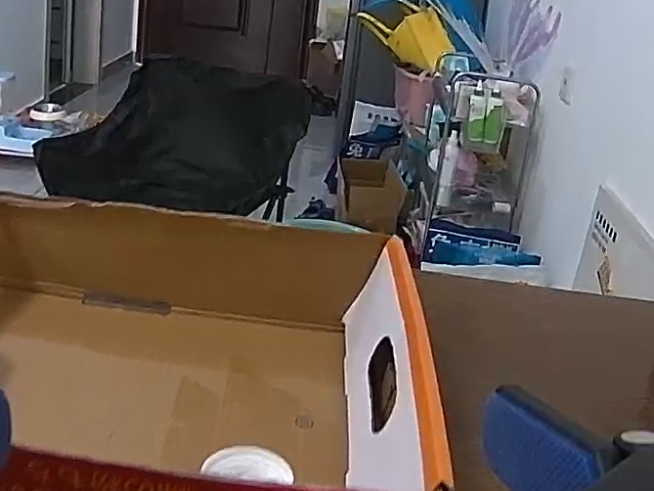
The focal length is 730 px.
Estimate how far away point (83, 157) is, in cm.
165.5
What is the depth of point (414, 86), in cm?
257.4
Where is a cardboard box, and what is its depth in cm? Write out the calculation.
Position in the image: (370, 199)
Opposite edges: (339, 193), (404, 198)
Span in pixels = sqrt((404 - 339)^2 + (198 - 193)^2) = 65 px
Actual span ≈ 20.4 cm
Distance = focal length * actual span / span in pixels = 730 * 20.4 / 65 = 229.1 cm
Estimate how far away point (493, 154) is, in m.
1.888
